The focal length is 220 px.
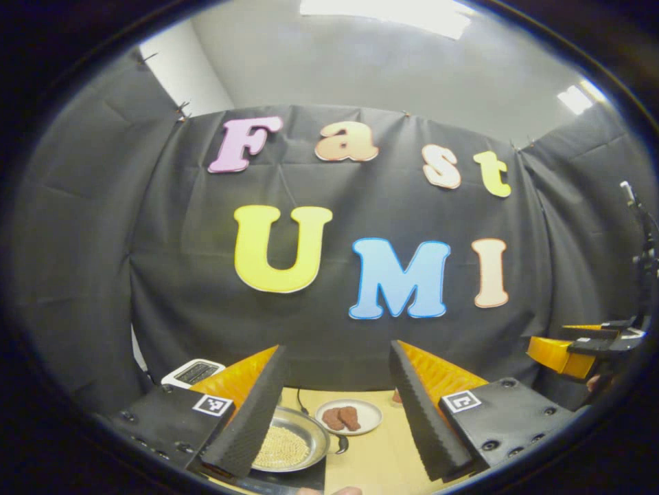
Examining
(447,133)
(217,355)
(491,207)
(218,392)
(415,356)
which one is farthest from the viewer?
(447,133)

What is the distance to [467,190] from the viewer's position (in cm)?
82.9

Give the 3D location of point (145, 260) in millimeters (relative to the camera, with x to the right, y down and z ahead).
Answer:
(-765, 60, 675)

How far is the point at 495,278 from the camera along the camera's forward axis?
2.352 feet

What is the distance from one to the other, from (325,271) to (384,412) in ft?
1.99

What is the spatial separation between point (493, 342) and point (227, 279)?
1105mm

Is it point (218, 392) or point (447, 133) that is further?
point (447, 133)

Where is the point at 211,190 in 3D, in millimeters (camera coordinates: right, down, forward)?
(-490, -267, 788)

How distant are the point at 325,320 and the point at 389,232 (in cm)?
41.5

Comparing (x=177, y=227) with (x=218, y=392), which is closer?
(x=218, y=392)

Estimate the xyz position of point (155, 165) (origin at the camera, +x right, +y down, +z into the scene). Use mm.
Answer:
(-878, -472, 768)

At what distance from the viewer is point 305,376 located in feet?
2.21

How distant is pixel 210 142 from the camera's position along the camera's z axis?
0.86 metres

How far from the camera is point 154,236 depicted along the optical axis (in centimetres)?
70.0

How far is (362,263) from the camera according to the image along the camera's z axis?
2.417 ft

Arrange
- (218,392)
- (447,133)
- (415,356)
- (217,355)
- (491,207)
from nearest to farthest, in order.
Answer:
(218,392) < (415,356) < (217,355) < (491,207) < (447,133)

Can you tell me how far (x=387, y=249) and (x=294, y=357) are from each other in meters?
0.55

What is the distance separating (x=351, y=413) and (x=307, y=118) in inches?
56.27

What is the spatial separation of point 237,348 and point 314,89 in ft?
8.34

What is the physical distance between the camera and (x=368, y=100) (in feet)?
5.82

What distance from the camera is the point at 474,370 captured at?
0.63 metres

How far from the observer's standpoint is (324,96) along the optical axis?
181.1cm

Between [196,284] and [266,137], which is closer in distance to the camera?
[196,284]
